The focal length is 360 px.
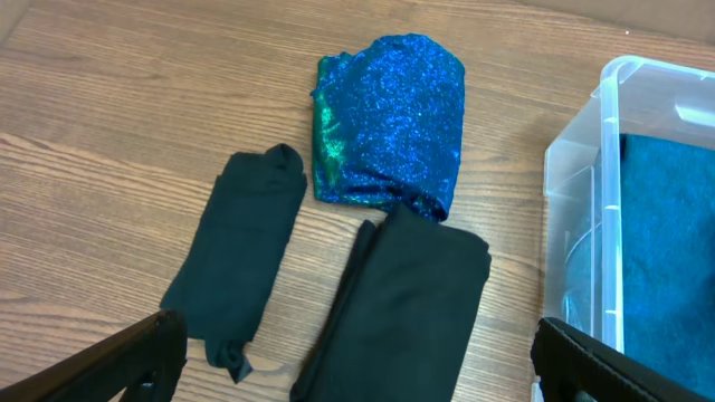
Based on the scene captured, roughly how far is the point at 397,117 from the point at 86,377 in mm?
337

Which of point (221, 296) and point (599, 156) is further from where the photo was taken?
point (221, 296)

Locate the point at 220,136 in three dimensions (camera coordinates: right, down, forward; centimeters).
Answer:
(-16.5, -7.8, 43.2)

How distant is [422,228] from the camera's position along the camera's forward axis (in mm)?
344

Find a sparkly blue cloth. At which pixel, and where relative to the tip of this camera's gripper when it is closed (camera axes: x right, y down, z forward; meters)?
(390, 117), offset (0.033, -0.119, 0.271)

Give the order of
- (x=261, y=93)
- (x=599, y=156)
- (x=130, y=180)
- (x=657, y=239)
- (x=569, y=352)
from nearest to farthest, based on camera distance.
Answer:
(x=569, y=352), (x=599, y=156), (x=657, y=239), (x=130, y=180), (x=261, y=93)

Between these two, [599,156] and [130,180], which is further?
[130,180]

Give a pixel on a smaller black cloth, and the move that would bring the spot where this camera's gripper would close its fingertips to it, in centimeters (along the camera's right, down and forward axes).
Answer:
[241, 251], offset (-11.6, 1.6, 26.8)

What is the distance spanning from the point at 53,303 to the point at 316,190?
0.292 meters

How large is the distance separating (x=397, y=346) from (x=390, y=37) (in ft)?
1.093

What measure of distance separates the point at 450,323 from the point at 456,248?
0.069 metres

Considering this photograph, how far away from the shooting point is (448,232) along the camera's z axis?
1.142 feet

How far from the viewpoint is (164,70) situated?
18.09 inches

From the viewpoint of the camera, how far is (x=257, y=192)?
14.69 inches

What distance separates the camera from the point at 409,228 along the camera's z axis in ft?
1.128

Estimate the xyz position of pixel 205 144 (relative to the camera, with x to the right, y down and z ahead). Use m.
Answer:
(-0.182, -0.068, 0.428)

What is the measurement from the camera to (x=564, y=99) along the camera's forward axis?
18.54 inches

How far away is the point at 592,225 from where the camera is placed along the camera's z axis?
0.297 meters

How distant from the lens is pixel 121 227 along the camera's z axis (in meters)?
0.394

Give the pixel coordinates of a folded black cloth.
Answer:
(403, 302)
